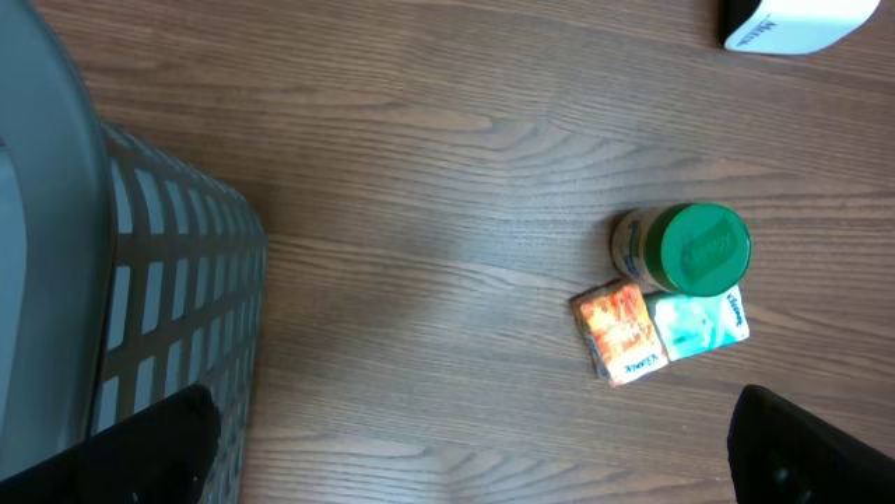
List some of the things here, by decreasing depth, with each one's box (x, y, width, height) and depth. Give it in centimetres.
- light blue packet: [646, 286, 104, 75]; 36.9 cm
- orange packet: [572, 283, 96, 103]; 36.3 cm
- jar with green lid: [611, 203, 140, 94]; 30.9 cm
- gray plastic basket: [0, 0, 267, 503]; 14.8 cm

